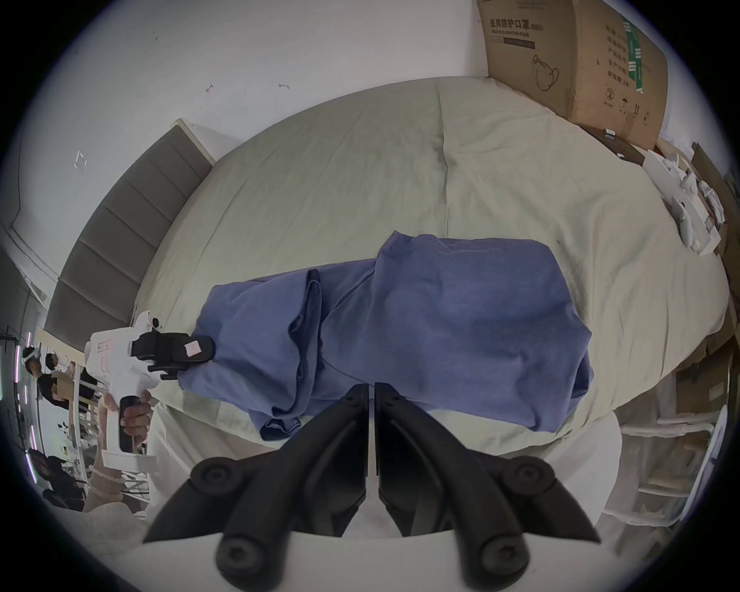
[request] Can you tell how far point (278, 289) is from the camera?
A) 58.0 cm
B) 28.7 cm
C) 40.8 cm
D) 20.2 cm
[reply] D
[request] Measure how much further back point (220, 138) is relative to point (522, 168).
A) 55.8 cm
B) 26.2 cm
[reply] A
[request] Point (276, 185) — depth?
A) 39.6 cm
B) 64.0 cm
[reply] A
